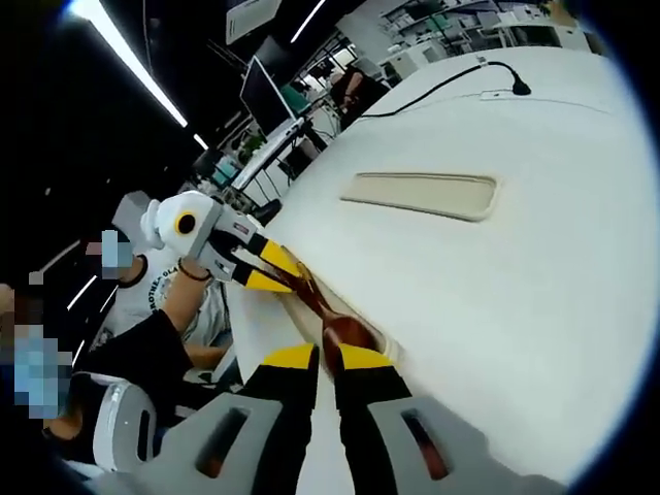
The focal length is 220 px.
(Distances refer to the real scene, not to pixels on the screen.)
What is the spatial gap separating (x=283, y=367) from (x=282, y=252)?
0.15 metres

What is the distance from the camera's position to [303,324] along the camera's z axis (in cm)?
22.2

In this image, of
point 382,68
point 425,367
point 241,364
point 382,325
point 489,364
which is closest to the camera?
point 489,364

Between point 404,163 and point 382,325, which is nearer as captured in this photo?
point 382,325

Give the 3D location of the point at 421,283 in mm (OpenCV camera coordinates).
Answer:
(76, 28, 163)

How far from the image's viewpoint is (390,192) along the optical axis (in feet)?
0.87

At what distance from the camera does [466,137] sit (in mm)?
221

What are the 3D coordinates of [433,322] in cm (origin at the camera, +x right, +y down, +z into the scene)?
(7.6, 5.3, 13.6)

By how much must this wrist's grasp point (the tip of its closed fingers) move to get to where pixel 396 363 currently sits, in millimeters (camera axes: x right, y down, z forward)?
(38, 27, 7)

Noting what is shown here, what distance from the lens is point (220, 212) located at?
24.2 cm

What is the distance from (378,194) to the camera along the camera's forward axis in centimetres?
27.9

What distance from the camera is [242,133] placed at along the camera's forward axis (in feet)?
14.19

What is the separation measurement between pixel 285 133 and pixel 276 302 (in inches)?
17.55

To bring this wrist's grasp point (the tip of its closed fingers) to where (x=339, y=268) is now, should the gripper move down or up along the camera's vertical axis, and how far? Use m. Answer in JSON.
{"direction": "up", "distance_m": 0.033}

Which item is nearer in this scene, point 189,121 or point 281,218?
point 281,218

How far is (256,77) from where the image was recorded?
1.571 ft

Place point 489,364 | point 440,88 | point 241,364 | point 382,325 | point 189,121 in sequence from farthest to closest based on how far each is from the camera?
point 189,121 → point 440,88 → point 241,364 → point 382,325 → point 489,364

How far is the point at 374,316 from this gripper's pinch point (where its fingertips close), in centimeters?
5.4

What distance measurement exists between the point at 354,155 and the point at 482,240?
0.35 m

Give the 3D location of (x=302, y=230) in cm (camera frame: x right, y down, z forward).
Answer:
(-4.1, -3.0, 36.7)

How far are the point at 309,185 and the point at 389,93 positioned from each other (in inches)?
20.79

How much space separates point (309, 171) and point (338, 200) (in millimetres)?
267

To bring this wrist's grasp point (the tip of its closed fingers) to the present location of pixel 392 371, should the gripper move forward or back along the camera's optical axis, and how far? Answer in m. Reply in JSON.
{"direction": "back", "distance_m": 0.052}

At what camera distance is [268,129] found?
70.1 cm

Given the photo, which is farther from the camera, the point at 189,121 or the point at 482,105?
the point at 189,121

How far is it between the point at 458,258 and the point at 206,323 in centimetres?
75.0

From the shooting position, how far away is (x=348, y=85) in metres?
1.82
